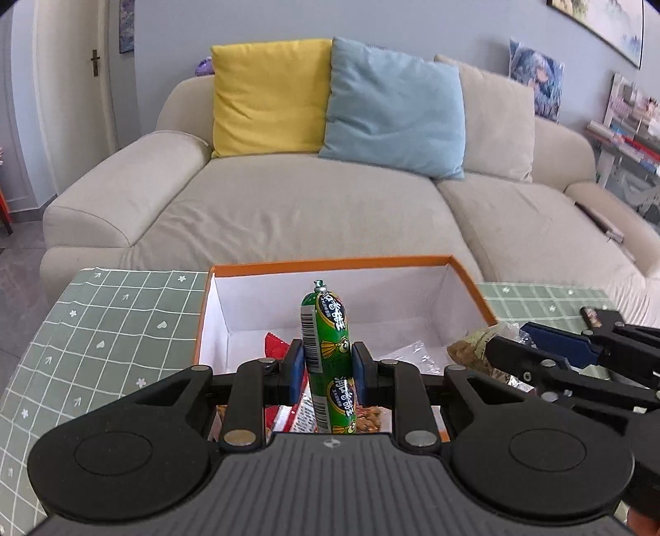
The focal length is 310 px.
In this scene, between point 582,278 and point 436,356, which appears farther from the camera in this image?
point 582,278

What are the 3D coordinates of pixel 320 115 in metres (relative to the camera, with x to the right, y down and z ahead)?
(-0.034, -0.489, 0.849)

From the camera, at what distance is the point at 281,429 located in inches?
9.12

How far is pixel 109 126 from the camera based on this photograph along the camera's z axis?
188.4 centimetres

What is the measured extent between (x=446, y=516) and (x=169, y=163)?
3.039 ft

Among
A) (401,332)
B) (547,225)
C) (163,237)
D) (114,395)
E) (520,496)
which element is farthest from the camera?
(547,225)

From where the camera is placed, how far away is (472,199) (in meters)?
0.75

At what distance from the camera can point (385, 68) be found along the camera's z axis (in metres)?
0.75

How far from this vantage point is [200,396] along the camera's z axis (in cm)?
7.9

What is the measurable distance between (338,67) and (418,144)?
1.096 feet

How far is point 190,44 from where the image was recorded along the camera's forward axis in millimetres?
892

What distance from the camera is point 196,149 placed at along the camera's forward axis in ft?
2.92

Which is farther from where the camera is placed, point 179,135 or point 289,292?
point 179,135

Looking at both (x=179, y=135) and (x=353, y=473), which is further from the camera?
(x=179, y=135)

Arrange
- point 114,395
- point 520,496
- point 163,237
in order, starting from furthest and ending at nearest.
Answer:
point 163,237 > point 114,395 > point 520,496

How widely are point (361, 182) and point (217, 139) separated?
0.51 metres

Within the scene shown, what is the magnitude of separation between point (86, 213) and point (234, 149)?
0.50 metres

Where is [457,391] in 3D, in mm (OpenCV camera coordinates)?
(37, 34, 80)

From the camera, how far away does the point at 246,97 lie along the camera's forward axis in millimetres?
809

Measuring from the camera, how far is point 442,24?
33.94 inches

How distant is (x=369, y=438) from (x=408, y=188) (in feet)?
2.48

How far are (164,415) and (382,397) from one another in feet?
0.22

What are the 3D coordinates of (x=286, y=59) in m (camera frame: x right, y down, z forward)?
(-0.135, -0.656, 0.756)
